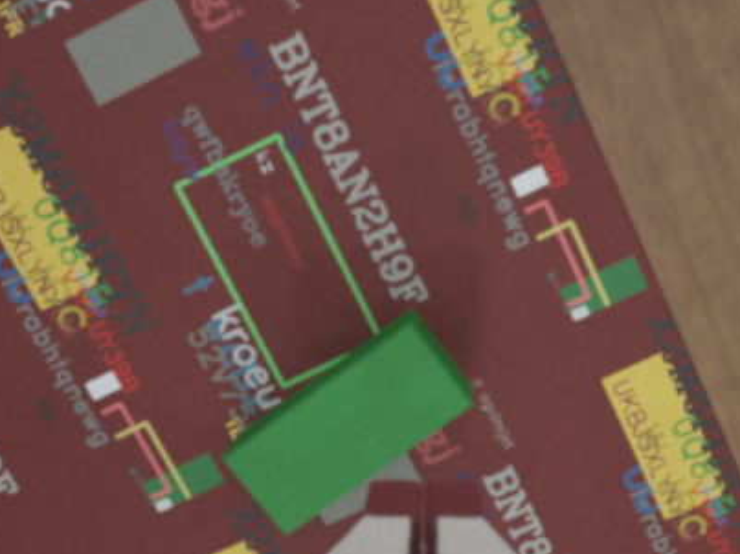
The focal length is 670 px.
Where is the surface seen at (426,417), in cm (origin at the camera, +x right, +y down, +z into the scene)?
(2.1, 5.2, 24.4)

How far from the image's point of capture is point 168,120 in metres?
0.263

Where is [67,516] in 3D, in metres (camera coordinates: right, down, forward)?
(-0.126, 0.101, 0.291)

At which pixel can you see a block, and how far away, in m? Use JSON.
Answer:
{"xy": [349, 422], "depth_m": 0.247}

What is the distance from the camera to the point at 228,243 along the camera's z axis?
268 mm

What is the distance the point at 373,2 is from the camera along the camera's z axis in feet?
0.818

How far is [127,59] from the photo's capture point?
26.1cm

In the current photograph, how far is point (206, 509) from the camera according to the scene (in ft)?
0.936

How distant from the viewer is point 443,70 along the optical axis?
0.251m

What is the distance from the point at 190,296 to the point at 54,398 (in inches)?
2.83

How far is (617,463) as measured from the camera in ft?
0.874

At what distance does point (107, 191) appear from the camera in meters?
0.269
